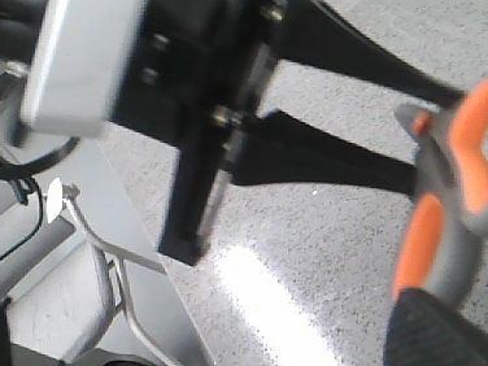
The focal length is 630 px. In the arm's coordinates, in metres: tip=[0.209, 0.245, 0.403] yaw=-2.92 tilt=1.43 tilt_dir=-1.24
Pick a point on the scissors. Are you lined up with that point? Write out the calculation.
Scissors: pixel (470, 194)
Where the gripper would land if lowered vertically: below the picture
Offset right in the picture: about 0.052 m
Offset up in the picture: about 0.051 m
Picture right, in the arm's axes = (cos(yaw), sin(yaw)) = (cos(-2.92), sin(-2.92)) = (-0.976, -0.220)
Picture up, in the arm's axes = (-sin(yaw), cos(yaw)) = (0.220, -0.976)
Move = offset right * picture right + offset up * picture up = 0.052 * (-0.976, -0.220) + 0.051 * (0.220, -0.976) = (-0.040, -0.061) m
New position = tip + move = (0.209, 0.245) + (-0.040, -0.061) = (0.169, 0.184) m
Length of the move = sqrt((-0.040)^2 + (-0.061)^2) = 0.073 m
Lined up (within 0.02 m)? 0.073 >= 0.02, so no
